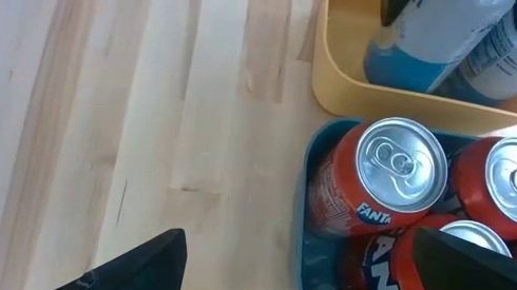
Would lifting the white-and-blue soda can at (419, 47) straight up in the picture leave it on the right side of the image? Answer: Yes
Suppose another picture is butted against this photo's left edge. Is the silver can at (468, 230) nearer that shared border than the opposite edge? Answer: No
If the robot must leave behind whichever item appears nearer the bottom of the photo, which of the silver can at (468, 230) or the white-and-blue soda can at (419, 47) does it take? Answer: The white-and-blue soda can
